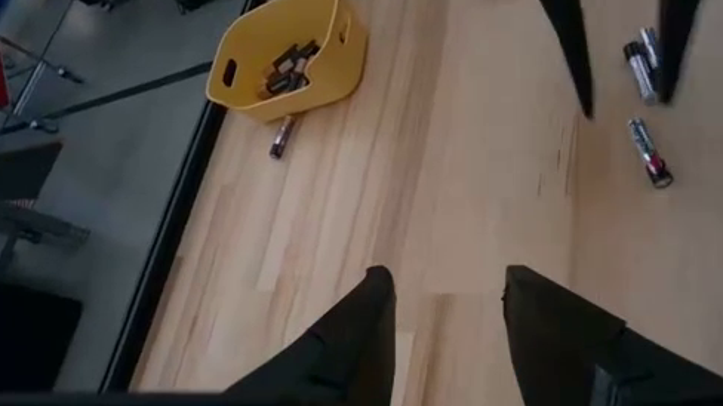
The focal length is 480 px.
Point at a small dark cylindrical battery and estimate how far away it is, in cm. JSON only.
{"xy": [662, 180], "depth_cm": 26.0}
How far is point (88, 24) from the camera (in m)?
3.837
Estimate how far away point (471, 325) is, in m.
0.288
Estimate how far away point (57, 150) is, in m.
3.120
